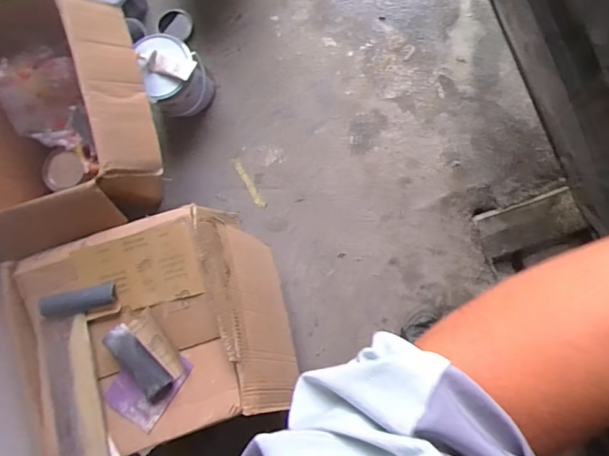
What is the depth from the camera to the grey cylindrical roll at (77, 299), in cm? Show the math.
Edges: (38, 311), (116, 294)
Actual span parallel to the image plane ≈ 14.3 cm
Span in pixels = sqrt((116 - 38)^2 + (311 - 294)^2) = 80 px
Focal length ≈ 480 px
Depth = focal length * actual span / span in pixels = 480 * 14.3 / 80 = 85.8 cm
